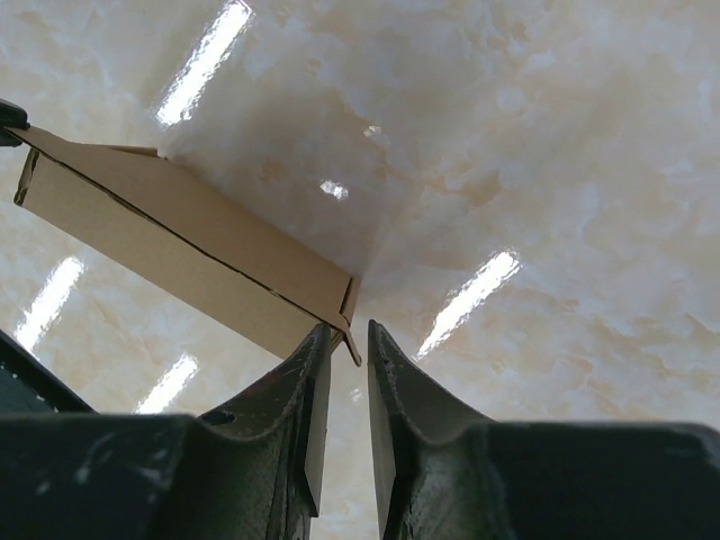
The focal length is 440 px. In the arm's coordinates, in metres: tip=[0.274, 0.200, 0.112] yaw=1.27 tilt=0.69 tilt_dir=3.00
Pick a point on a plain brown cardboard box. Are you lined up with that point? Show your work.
Plain brown cardboard box: at (133, 205)
Spot straight below the gripper: (375, 275)
Gap right in the image ~ -0.082 m
Gap up in the image ~ 0.042 m
Image right, in the arm's axes = (cos(yaw), sin(yaw)) = (cos(1.27), sin(1.27)) = (0.296, 0.955)
Image up, in the arm's axes = (-sin(yaw), cos(yaw)) = (-0.955, 0.296)
Move = gap right * image right + gap up * image up = -0.082 * (0.296, 0.955) + 0.042 * (-0.955, 0.296) = (-0.064, -0.066) m
New position = tip + move = (0.274, 0.200) + (-0.064, -0.066) = (0.210, 0.134) m
Length of the move = sqrt((-0.064)**2 + (-0.066)**2) = 0.092 m
Lined up (within 0.02 m)? 0.092 >= 0.02, so no
